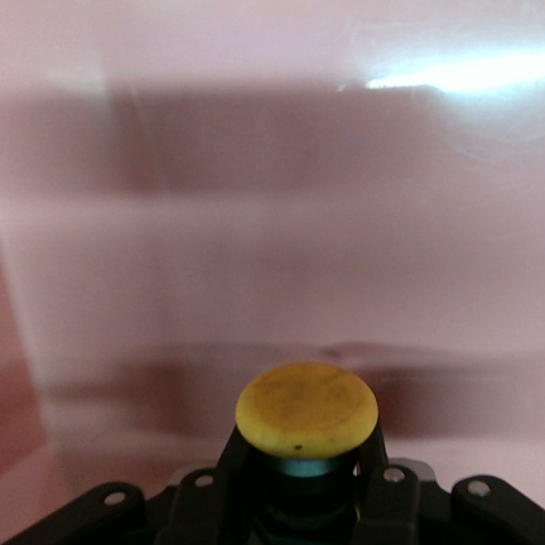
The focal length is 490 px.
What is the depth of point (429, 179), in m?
0.147
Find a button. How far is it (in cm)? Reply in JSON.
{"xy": [308, 410], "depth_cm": 13.4}
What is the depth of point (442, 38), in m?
0.134
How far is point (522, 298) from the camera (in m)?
0.157
